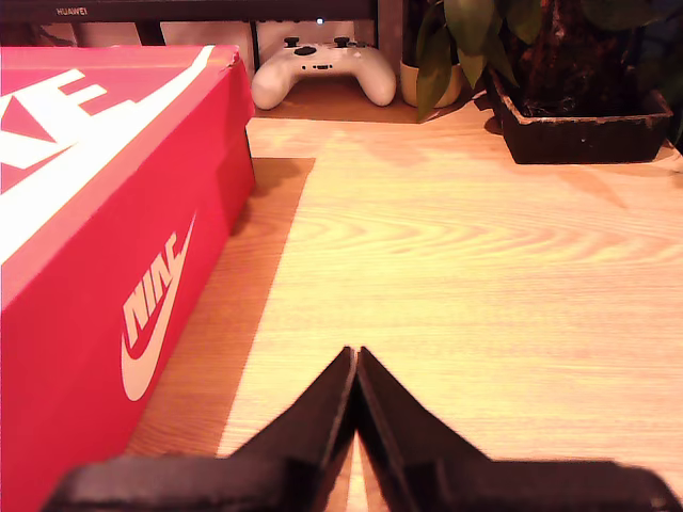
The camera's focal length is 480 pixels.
Input: Please report the distance between the lens and the potted plant seen at (566, 96). Answer in a sentence.
Output: Seen from the camera, the potted plant seen at (566, 96) lies at a depth of 45.0 cm.
Input: For the game controller seen at (322, 69) and the spot at (112, 123), how much farther from the camera is the first? Answer in a sentence.
Output: The offset in depth of the game controller seen at (322, 69) relative to the spot at (112, 123) is 26.7 cm.
Input: Tell me the distance between the potted plant seen at (566, 96) and the game controller seen at (322, 69). Answer in a sentence.
Output: As the crow flies, the potted plant seen at (566, 96) to the game controller seen at (322, 69) is 25.1 cm.
Input: Answer this for the image: the spot at (222, 74) closer to the camera than the spot at (326, 212)? Answer yes or no.
Output: Yes.
Input: Is it more than 30 cm from the camera to the spot at (13, 440)? Answer yes or no.
Output: No.
Input: Tell me whether the spot at (394, 201) is closer to the camera than the spot at (50, 350). Answer yes or no.
Output: No.
